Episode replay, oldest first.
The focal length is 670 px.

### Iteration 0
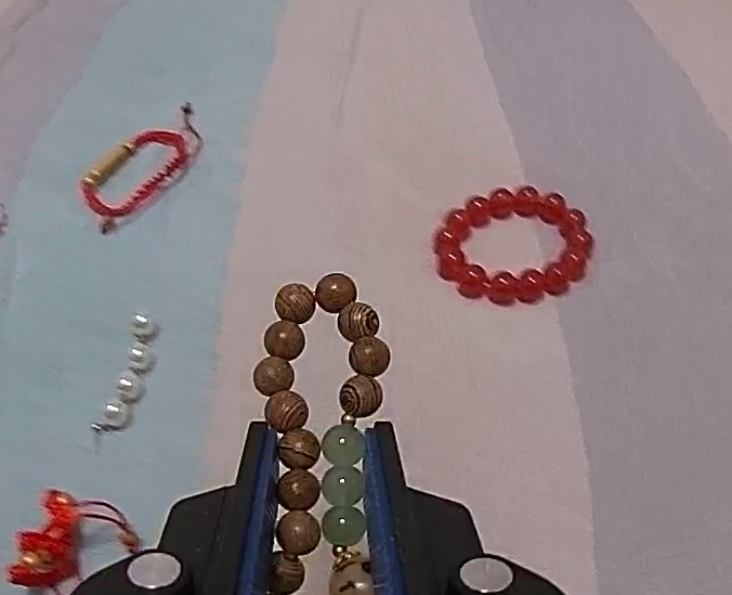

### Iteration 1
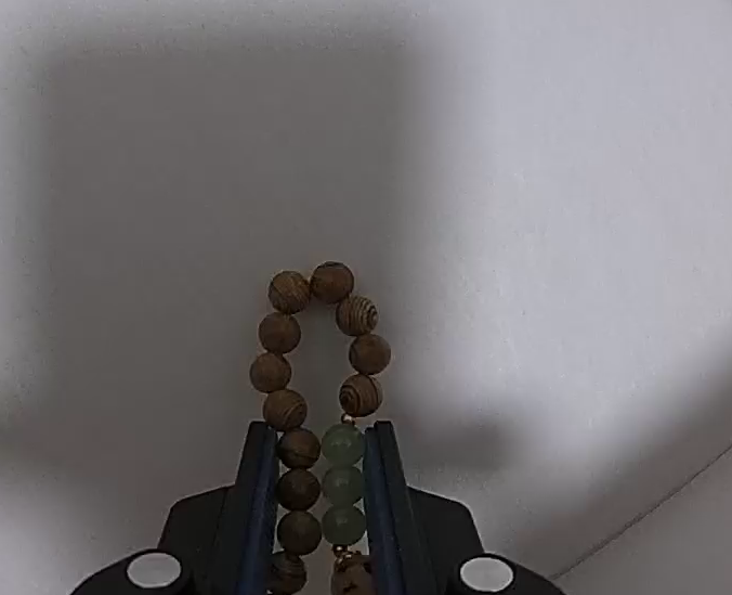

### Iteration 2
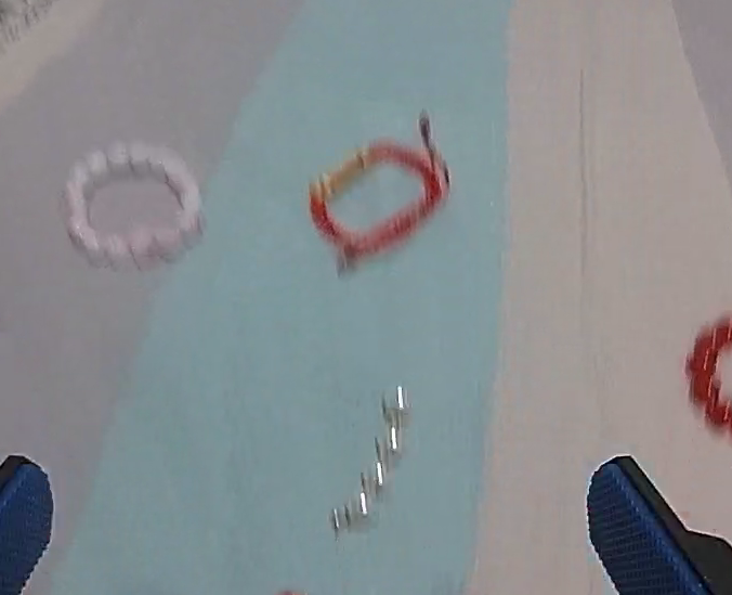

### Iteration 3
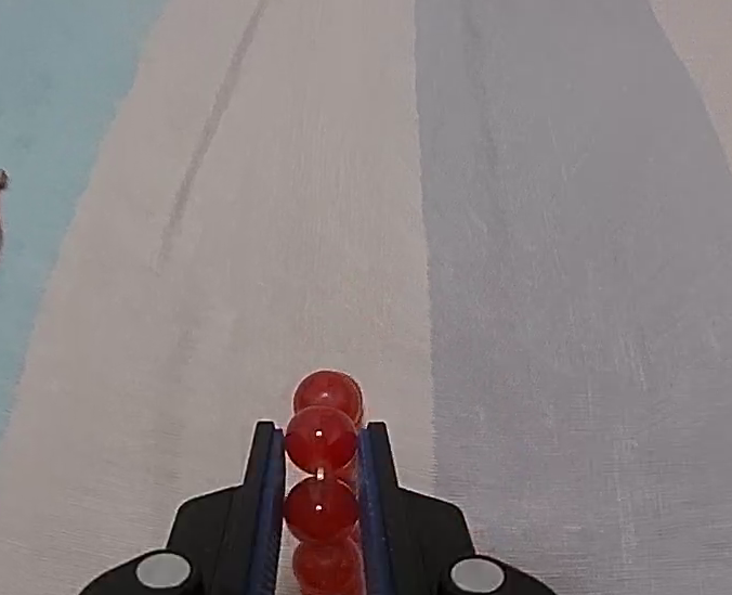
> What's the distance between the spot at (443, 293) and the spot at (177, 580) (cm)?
18.0 cm
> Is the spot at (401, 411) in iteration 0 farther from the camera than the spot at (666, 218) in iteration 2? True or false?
false
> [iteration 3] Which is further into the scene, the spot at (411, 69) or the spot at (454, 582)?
the spot at (411, 69)
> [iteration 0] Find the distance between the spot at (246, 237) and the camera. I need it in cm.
32.5 cm
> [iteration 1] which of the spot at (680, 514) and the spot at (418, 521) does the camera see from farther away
the spot at (680, 514)
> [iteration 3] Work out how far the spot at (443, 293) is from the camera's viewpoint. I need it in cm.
24.2 cm
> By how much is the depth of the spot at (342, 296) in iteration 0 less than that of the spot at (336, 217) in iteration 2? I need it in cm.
18.3 cm
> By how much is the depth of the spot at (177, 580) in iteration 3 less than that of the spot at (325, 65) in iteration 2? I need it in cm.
32.0 cm
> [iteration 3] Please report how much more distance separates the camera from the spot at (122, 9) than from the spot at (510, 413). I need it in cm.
14.1 cm
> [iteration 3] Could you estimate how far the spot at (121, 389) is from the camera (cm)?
22.3 cm
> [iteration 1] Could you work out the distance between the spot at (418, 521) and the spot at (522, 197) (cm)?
7.1 cm
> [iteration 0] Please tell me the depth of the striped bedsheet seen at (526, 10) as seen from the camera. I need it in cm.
48.4 cm
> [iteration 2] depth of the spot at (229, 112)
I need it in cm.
35.8 cm
